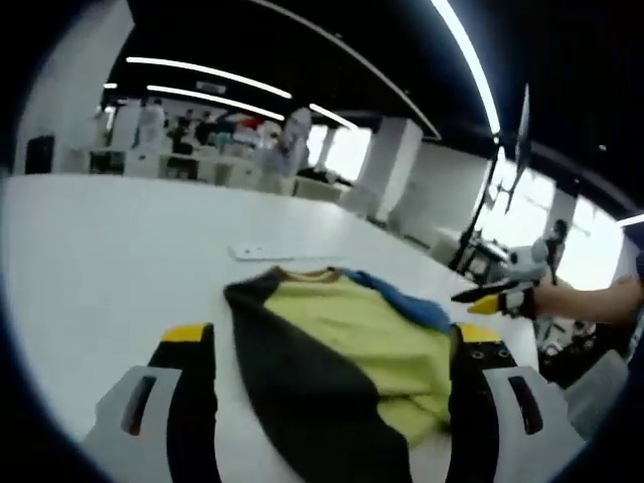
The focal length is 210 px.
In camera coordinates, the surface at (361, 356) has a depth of 0.21 m.
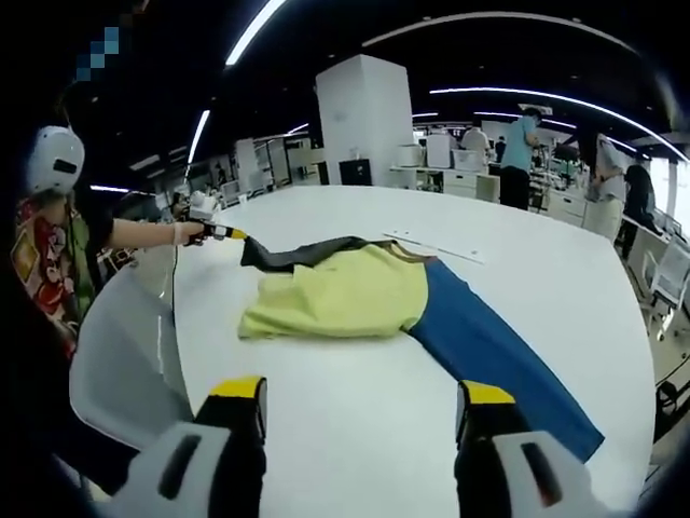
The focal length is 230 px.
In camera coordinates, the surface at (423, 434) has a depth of 0.18 m.
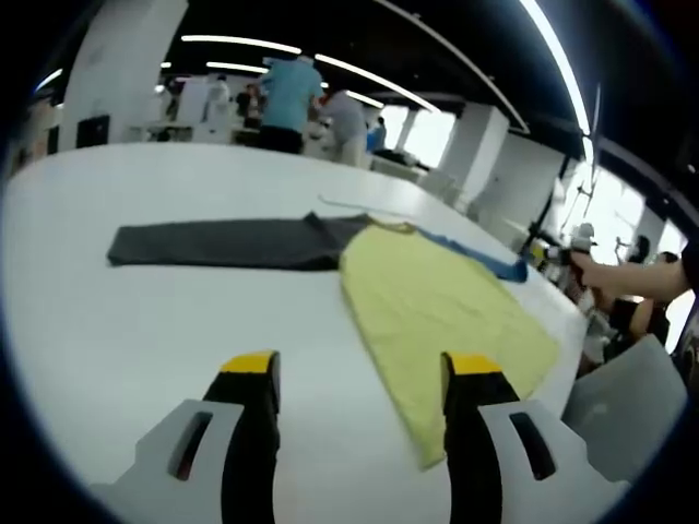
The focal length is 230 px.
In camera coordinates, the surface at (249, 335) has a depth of 0.17 m.
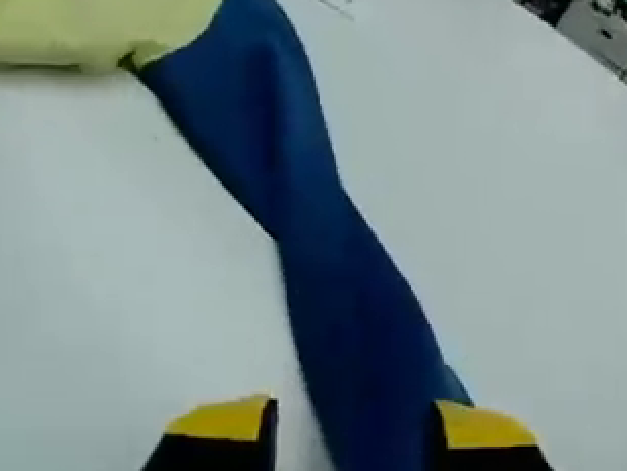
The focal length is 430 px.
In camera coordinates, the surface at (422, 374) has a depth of 0.18 m.
